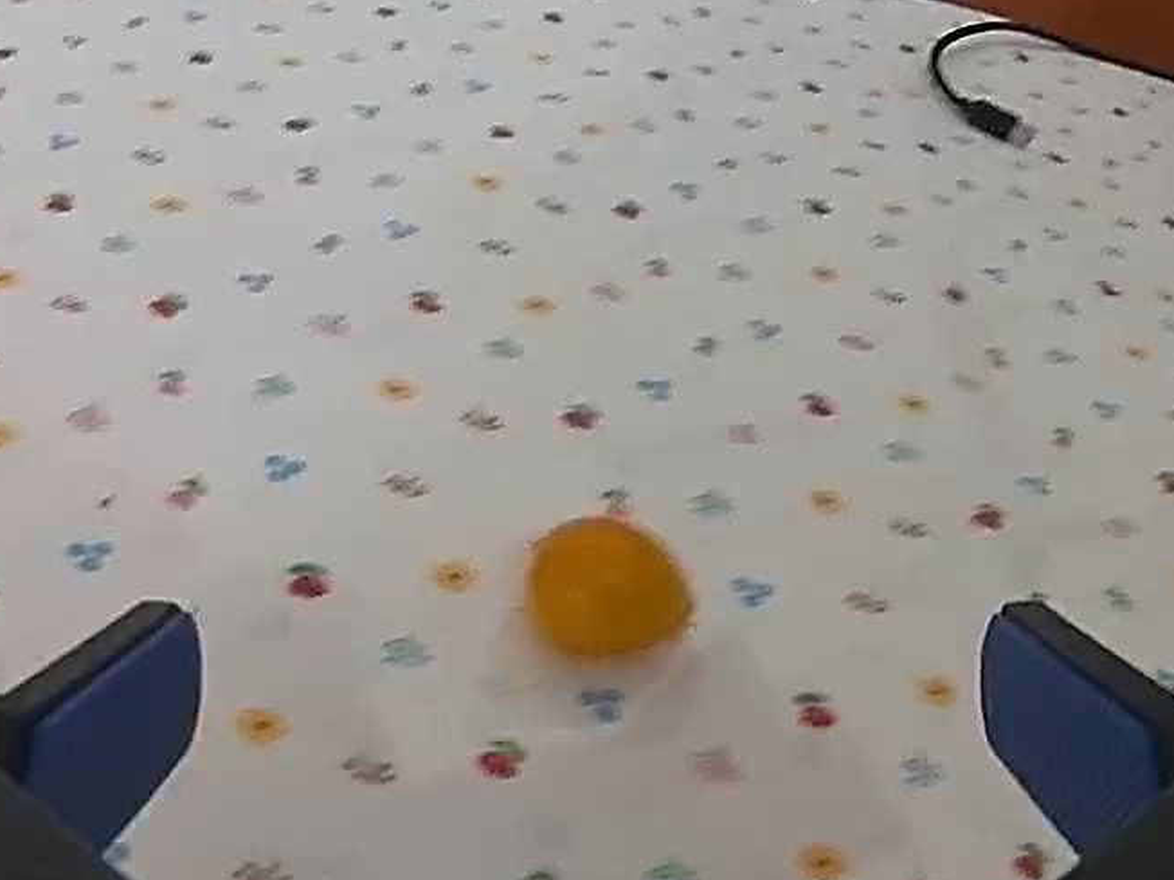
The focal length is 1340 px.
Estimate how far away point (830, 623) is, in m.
0.244
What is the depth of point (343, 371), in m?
0.273
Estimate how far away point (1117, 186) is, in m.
0.444
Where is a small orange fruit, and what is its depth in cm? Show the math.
Pixel: (607, 587)
Endpoints: (523, 608), (685, 571)
Size in the image = √((685 − 523)² + (608 − 571)²) = 166 px
True size ≈ 2.8 cm
Distance from the camera = focal length × true size / size in the image = 1340 × 2.8 / 166 = 22.6 cm
